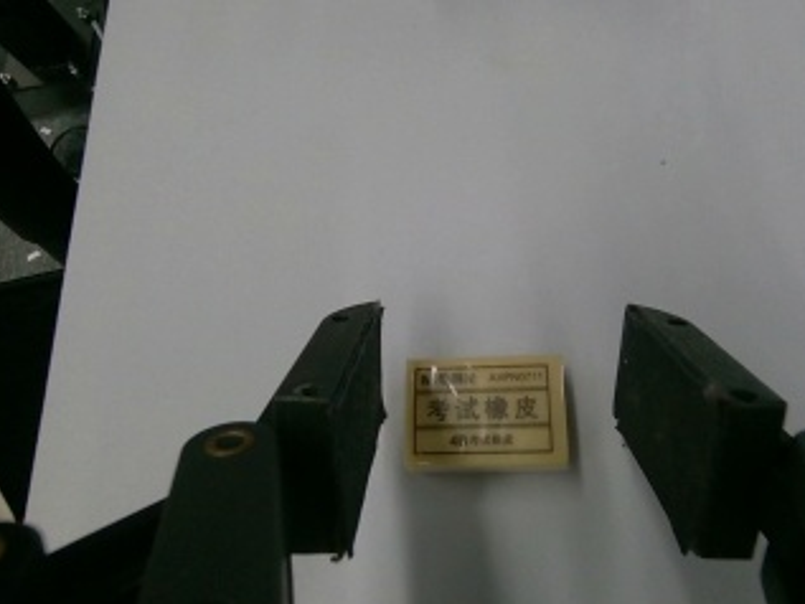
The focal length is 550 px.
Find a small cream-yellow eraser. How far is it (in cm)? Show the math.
Position in the image: (488, 414)
Edge pixels: (407, 413), (565, 413)
Apparent size = 565 − 407 = 158 px
True size ≈ 3.1 cm
Depth = focal length × true size / apparent size = 550 × 3.1 / 158 = 10.8 cm
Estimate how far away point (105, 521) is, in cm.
12.5
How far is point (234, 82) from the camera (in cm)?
16.5
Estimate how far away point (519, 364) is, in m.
0.113
